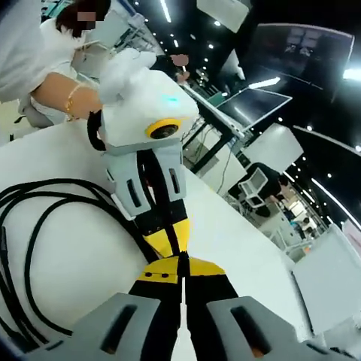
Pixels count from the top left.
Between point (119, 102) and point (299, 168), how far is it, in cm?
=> 656.7 centimetres or so.
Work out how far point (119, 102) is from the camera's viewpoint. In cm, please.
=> It's about 10.2 centimetres away.
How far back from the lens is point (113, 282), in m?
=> Somewhere near 0.111 metres.
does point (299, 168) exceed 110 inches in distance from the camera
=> yes
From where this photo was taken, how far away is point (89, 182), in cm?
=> About 16.8 centimetres from the camera.
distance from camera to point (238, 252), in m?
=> The depth is 0.307 metres.
